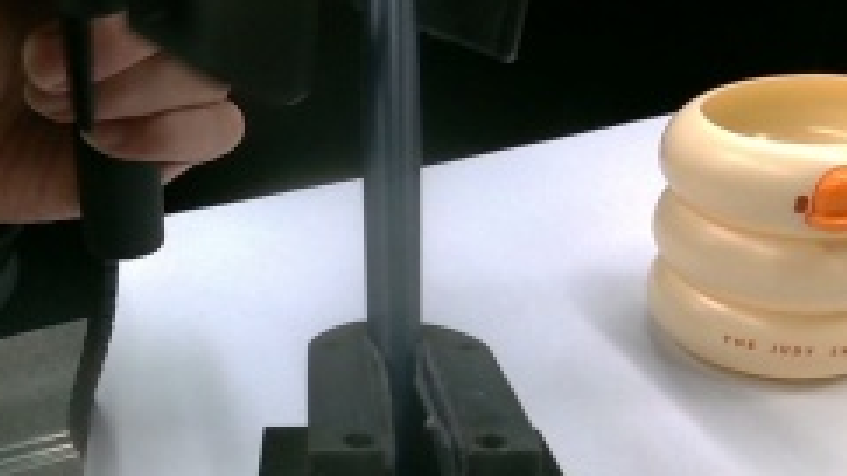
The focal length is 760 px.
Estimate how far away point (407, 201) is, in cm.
8.9
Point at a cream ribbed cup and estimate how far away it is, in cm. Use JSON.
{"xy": [817, 162], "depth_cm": 25.2}
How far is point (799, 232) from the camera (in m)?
0.264
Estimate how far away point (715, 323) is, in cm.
30.3
